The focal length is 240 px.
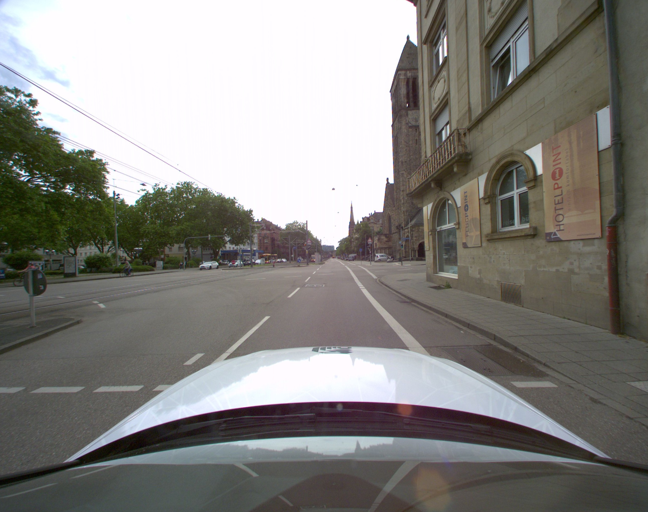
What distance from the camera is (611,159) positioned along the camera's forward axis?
4014mm

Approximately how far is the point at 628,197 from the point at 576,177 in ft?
3.19

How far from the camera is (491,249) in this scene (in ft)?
24.0

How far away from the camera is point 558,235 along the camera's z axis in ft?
16.7

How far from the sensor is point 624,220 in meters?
3.97

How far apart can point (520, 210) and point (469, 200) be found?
2.01 m

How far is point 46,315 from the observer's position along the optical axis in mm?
7150

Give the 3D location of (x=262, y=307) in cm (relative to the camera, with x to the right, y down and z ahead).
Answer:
(-208, 165, 762)

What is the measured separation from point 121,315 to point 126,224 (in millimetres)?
74109

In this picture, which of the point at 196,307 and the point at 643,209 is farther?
the point at 196,307

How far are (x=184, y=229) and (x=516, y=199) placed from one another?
216 feet

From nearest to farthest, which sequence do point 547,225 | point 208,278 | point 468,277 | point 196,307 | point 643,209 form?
1. point 643,209
2. point 547,225
3. point 196,307
4. point 468,277
5. point 208,278

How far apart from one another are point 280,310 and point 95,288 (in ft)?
49.9

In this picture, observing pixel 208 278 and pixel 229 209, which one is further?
pixel 229 209

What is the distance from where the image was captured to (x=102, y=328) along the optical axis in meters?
5.60

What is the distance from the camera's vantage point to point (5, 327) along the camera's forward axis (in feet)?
19.1

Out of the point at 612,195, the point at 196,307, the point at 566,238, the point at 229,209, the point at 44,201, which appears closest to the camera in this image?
the point at 612,195

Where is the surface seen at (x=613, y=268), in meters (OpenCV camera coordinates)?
(4.81, 0.23, 4.09)

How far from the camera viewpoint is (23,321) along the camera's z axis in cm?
649

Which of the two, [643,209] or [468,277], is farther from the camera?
[468,277]

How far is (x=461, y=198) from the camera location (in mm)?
8820

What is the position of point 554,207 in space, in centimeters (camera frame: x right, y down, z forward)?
(481, -100, 517)

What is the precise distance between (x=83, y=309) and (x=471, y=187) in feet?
44.3
